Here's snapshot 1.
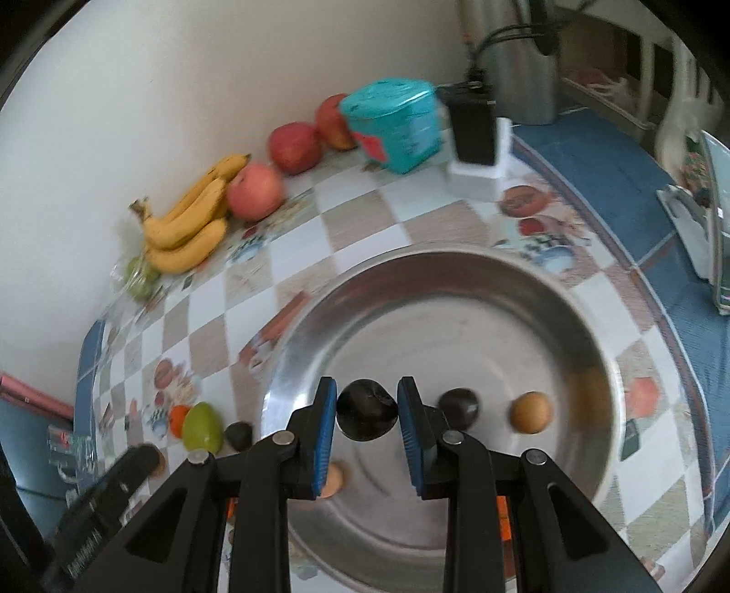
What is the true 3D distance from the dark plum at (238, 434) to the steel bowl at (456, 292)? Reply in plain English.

The real-world distance between the dark plum at (238, 434) and the steel bowl at (456, 292) is approximately 0.200 m.

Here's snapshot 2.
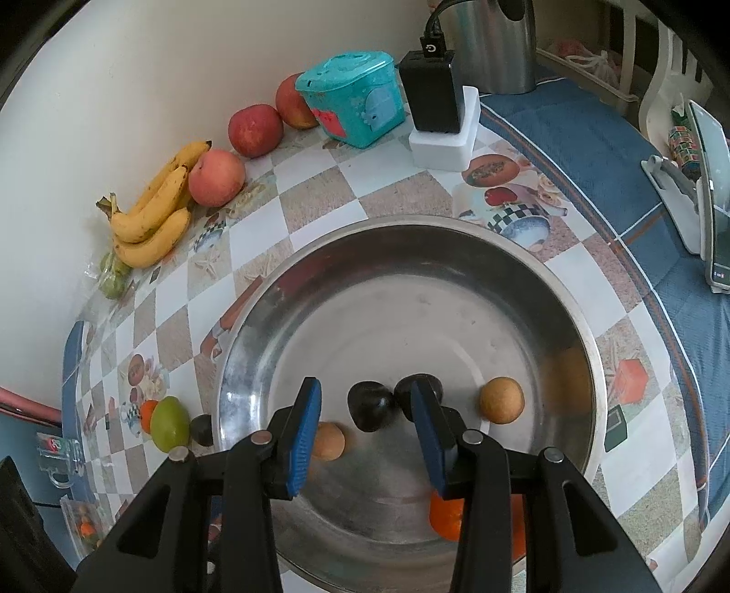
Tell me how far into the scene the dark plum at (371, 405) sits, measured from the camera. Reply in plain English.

The z-distance from the camera to the dark plum at (371, 405) is 0.143 m.

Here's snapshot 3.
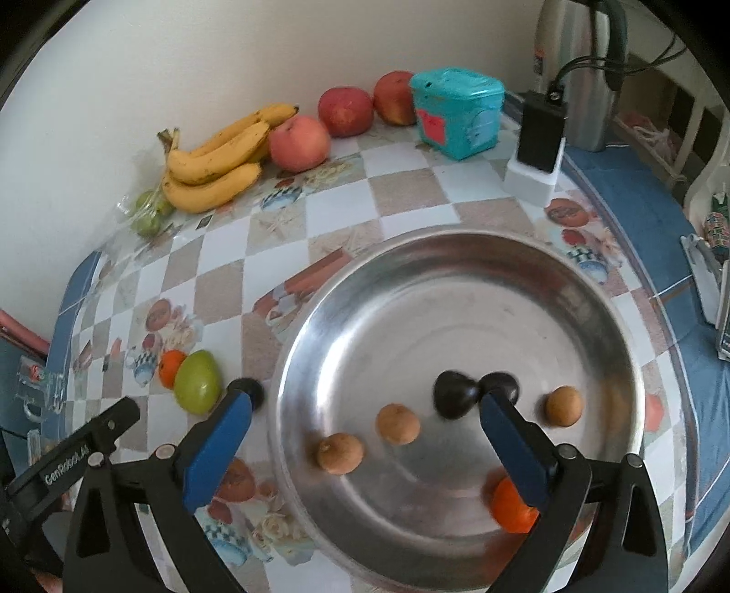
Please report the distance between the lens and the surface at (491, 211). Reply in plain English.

Seen from the camera, the surface at (491, 211) lies at a depth of 0.217 m.

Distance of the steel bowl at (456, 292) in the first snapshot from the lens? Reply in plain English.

The z-distance from the camera to the steel bowl at (456, 292) in the first snapshot is 0.190 m.

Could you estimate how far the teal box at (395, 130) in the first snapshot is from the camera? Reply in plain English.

The camera is separated from the teal box at (395, 130) in the first snapshot by 0.220 m.

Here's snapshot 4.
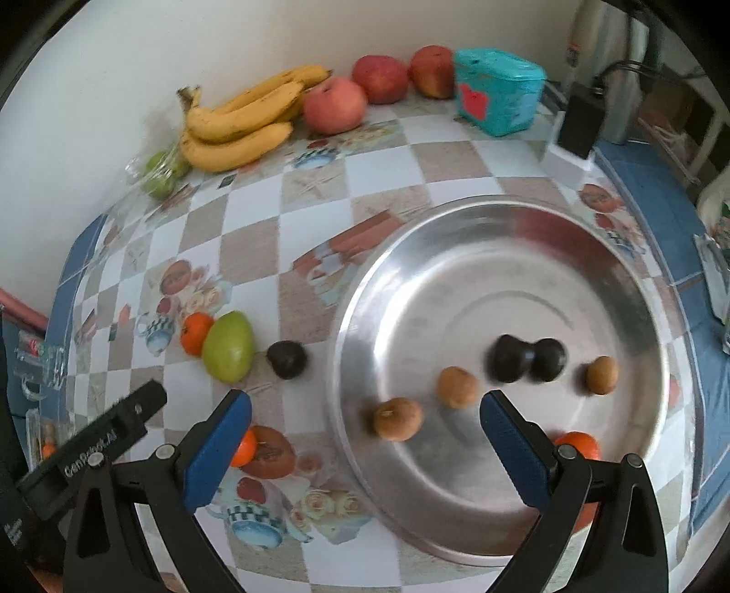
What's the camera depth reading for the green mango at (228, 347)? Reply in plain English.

The green mango at (228, 347) sits 0.171 m from the camera.

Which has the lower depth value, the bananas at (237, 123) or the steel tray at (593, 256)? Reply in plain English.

Comparing the bananas at (237, 123) and the steel tray at (593, 256), the smaller distance from the camera belongs to the steel tray.

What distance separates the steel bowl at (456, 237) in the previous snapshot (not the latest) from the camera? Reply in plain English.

The estimated depth of the steel bowl at (456, 237) in the previous snapshot (not the latest) from the camera is 0.178 m.

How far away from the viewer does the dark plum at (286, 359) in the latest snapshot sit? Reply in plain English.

The dark plum at (286, 359) in the latest snapshot is at a depth of 0.173 m.

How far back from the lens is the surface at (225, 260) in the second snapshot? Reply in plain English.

Measured from the camera, the surface at (225, 260) in the second snapshot is 0.252 m away.

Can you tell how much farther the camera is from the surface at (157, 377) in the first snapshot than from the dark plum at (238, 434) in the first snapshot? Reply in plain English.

Taking the dark plum at (238, 434) in the first snapshot as the reference, the surface at (157, 377) in the first snapshot is farther away by 0.095 m.

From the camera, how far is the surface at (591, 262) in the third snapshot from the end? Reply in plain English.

From the lens, the surface at (591, 262) in the third snapshot from the end is about 0.144 m away.

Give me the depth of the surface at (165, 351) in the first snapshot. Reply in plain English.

From where the picture was taken, the surface at (165, 351) in the first snapshot is about 0.297 m away.

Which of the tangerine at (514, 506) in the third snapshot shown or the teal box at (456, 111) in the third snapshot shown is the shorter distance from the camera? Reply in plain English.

For the tangerine at (514, 506) in the third snapshot shown versus the teal box at (456, 111) in the third snapshot shown, closer to the camera is the tangerine.

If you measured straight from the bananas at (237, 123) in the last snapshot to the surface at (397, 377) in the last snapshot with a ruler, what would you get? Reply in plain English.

The straight-line distance between the bananas at (237, 123) in the last snapshot and the surface at (397, 377) in the last snapshot is 0.314 m.

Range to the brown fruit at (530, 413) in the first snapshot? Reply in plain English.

The distance between the camera and the brown fruit at (530, 413) in the first snapshot comes out to 0.130 m.

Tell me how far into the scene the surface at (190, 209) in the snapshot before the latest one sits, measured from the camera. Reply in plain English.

The z-distance from the camera to the surface at (190, 209) in the snapshot before the latest one is 0.306 m.

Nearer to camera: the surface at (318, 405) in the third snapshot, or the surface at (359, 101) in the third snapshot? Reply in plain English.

Weighing the surface at (318, 405) in the third snapshot against the surface at (359, 101) in the third snapshot for camera distance, the nearer is the surface at (318, 405) in the third snapshot.

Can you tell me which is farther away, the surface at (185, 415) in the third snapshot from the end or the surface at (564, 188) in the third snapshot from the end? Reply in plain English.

Of the surface at (185, 415) in the third snapshot from the end and the surface at (564, 188) in the third snapshot from the end, the camera is farther from the surface at (185, 415) in the third snapshot from the end.

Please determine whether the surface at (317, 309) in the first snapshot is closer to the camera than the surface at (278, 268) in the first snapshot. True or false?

true

